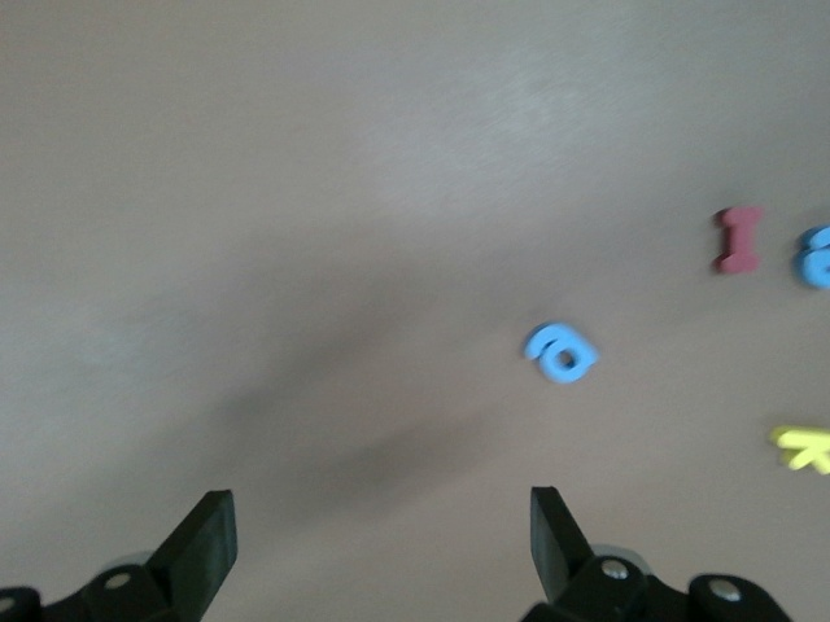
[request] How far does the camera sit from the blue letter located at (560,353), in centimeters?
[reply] approx. 26 cm
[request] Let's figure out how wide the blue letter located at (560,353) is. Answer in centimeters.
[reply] approx. 3 cm
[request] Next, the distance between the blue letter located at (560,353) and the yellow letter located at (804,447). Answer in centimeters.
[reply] approx. 14 cm
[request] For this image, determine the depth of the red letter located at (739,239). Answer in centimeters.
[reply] approx. 25 cm
